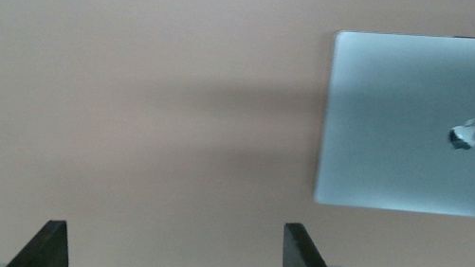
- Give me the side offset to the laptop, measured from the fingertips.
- Looks like 24.9 centimetres right.
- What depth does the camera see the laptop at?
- It's roughly 41.5 centimetres from the lens.
